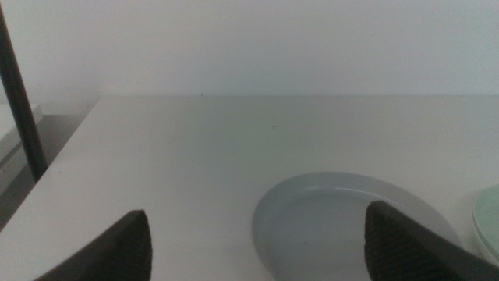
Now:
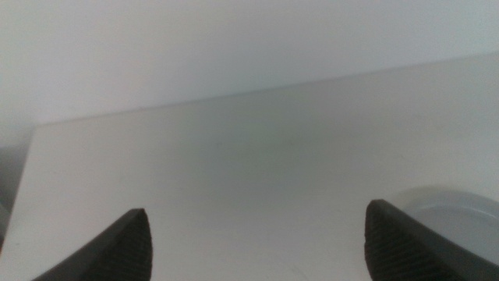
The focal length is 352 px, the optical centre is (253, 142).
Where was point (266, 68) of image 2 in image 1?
[327, 62]
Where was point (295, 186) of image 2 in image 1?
[353, 159]
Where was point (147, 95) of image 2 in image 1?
[208, 74]
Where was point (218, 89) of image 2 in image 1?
[276, 78]
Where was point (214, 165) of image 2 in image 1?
[266, 135]
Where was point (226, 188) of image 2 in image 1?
[277, 153]
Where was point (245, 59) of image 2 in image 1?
[308, 50]
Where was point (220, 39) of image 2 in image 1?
[286, 24]
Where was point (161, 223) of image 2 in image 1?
[206, 171]
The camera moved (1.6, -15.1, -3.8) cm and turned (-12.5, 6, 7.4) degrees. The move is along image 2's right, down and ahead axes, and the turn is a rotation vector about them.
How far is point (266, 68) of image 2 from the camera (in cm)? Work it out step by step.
Match in image 1: (327, 62)
Lens distortion: small
Corrected for the turn = (327, 62) rotated by (12.5, -6, -7.4) degrees = (277, -30)
Disparity in y = -30 − 68 = -98 px
Pixels from centre = -30 − 142 = -172 px
Depth = (focal length × move down − pixels from centre × move ahead) ÷ disparity = (352 × (-15.1) − (-172) × (-3.8)) ÷ (-98) = (-5315.2 − 653.6) ÷ (-98) = -5968.8 ÷ (-98) = 60.9 cm
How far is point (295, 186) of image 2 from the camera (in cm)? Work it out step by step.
Match in image 1: (353, 159)
Lens distortion: small
Corrected for the turn = (353, 159) rotated by (12.5, -6, -7.4) degrees = (312, 72)
Disparity in y = 72 − 186 = -114 px
Pixels from centre = 72 − 142 = -70 px
Depth = (focal length × move down − pixels from centre × move ahead) ÷ disparity = (352 × (-15.1) − (-70) × (-3.8)) ÷ (-114) = (-5315.2 − 266) ÷ (-114) = -5581.2 ÷ (-114) = 49.0 cm
